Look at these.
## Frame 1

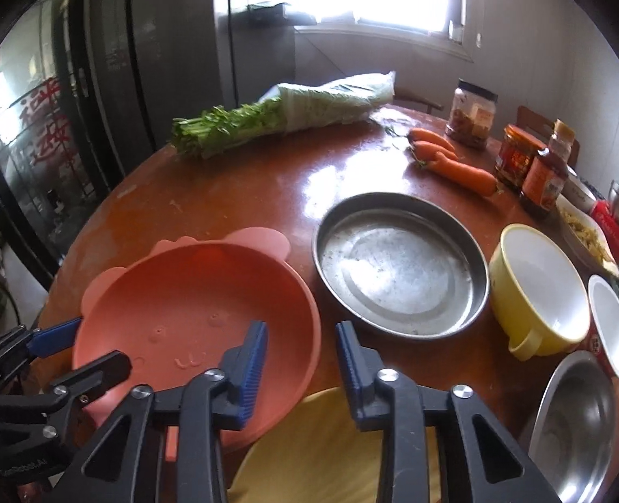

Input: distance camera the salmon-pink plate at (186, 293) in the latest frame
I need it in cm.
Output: 15.7 centimetres
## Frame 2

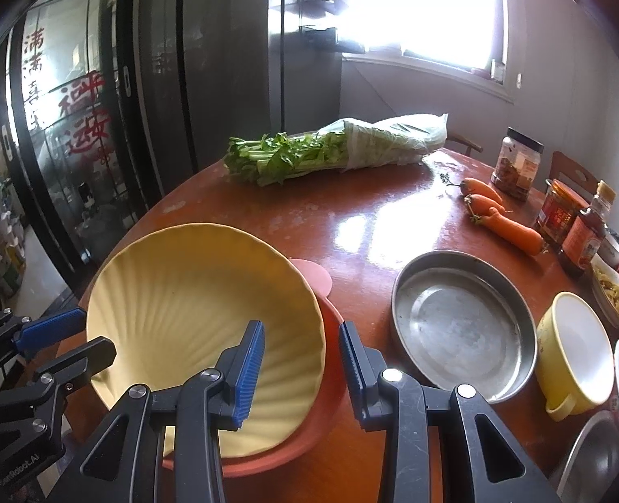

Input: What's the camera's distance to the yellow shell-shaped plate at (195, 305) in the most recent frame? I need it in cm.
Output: 15.4 centimetres
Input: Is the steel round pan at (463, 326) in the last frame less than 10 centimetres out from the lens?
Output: no
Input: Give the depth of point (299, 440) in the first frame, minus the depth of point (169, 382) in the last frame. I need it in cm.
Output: -2.6 centimetres
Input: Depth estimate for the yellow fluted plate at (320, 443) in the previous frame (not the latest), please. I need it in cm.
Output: 9.5 centimetres
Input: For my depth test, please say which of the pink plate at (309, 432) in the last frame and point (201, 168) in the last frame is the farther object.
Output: point (201, 168) in the last frame
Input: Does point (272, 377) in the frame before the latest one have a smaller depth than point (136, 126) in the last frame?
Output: yes
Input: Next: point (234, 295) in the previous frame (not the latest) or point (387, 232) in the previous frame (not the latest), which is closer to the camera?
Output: point (234, 295) in the previous frame (not the latest)
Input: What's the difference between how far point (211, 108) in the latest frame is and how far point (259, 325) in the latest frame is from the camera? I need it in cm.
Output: 73.8 centimetres
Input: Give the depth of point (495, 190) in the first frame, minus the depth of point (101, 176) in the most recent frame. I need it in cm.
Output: -80.7 centimetres
